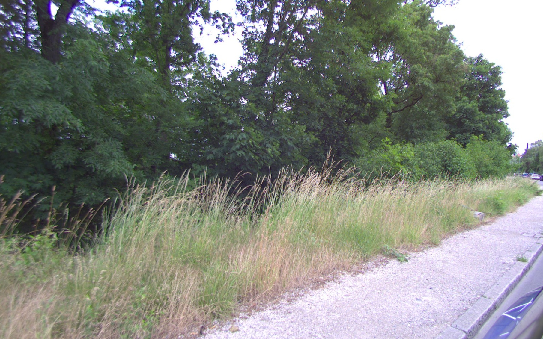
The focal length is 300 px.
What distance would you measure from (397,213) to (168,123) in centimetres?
562

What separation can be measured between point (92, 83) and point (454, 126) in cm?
2520

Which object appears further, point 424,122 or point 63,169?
point 424,122

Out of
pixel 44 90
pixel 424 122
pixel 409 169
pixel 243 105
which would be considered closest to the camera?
pixel 44 90

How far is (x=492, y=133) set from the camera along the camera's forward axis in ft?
78.5

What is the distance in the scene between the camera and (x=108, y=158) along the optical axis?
6.28 m

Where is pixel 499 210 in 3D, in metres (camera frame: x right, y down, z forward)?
(7.21, 1.24, 9.37)

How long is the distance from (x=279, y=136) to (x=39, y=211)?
19.9 ft

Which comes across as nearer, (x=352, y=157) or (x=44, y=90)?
(x=44, y=90)

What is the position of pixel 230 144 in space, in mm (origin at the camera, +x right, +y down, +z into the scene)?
(-1095, -644, 7890)

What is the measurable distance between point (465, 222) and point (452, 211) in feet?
2.26

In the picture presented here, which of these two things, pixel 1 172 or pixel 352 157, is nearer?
pixel 1 172

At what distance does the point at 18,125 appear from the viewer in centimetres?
576

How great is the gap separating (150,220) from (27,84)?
4.84 meters

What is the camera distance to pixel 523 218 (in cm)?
901

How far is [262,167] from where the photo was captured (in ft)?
32.8

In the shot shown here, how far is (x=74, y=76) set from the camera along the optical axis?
532cm

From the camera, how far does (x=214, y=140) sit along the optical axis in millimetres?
10454

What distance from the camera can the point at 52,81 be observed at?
5.02 m

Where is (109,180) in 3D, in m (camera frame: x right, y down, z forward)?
(-3.85, 0.24, 7.08)

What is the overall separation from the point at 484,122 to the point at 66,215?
26.4 meters

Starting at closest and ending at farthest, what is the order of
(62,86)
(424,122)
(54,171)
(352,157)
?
1. (62,86)
2. (54,171)
3. (352,157)
4. (424,122)

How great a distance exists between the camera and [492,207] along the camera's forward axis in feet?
30.6
